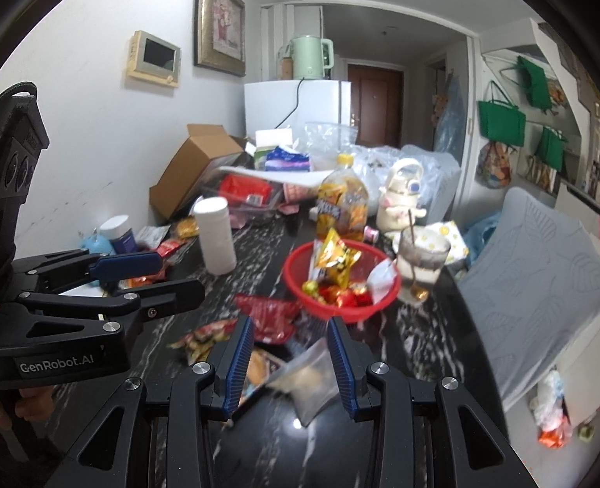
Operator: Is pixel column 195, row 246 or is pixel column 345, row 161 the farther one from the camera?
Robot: Pixel column 195, row 246.
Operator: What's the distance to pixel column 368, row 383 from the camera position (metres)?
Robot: Approximately 0.073 meters.
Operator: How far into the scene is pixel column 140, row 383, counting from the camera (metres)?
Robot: Approximately 0.059 meters.
